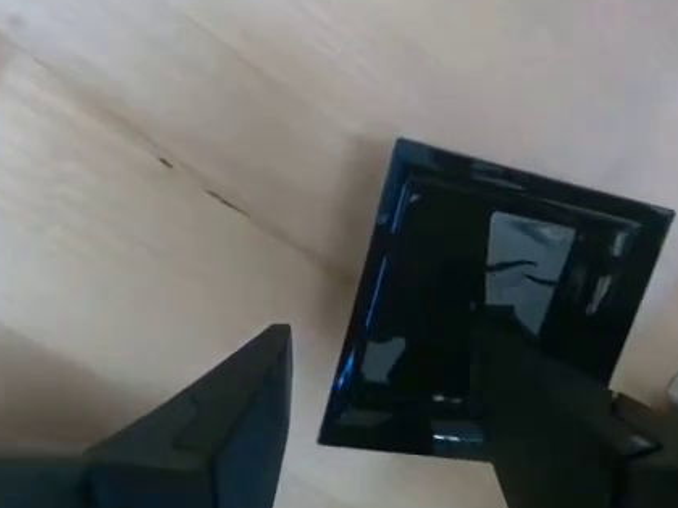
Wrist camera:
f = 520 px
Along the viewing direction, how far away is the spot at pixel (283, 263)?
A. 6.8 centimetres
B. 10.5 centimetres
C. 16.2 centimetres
B
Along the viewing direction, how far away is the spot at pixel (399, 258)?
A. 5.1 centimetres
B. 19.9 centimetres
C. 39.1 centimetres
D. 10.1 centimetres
D
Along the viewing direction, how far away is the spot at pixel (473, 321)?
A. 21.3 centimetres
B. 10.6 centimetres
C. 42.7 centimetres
B
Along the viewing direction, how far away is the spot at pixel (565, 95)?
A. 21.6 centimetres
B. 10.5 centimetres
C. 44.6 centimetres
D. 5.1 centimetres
B
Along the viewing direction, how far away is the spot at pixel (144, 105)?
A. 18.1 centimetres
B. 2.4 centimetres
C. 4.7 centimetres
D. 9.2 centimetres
D
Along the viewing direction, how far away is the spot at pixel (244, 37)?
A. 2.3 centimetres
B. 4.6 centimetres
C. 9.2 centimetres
C
